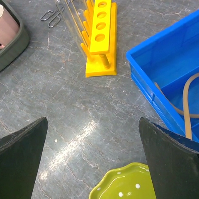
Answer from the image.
Q1. So how much further back is the grey tray at [5, 58] than pixel [115, 115], then? Use inches. Round it. Reply in plain English.
A1. The additional distance from the camera to the grey tray at [5, 58], beyond pixel [115, 115], is 4 inches.

Q2. What's the z-distance of the blue bin at [145, 83] from the camera? Use inches. Round it. Reply in plain English.
A2. Along the camera's viewing axis, the blue bin at [145, 83] is 11 inches out.

Q3. Can you tell me whether the grey marbled table at [67, 116] or the wavy green plate at [124, 187] is closer to the camera? Reply in plain English.
A3. The nearer to the camera, of the grey marbled table at [67, 116] and the wavy green plate at [124, 187], is the wavy green plate.

Q4. The yellow rack at [102, 37] is how far from the camera? Use inches. Round it. Reply in plain English.
A4. The distance from the camera to the yellow rack at [102, 37] is 13 inches.

Q5. Is pixel [74, 118] farther from the camera than pixel [147, 150]?
A5. Yes.

Q6. Distance of pixel [135, 55] from camera < 6 inches?
A6. No.

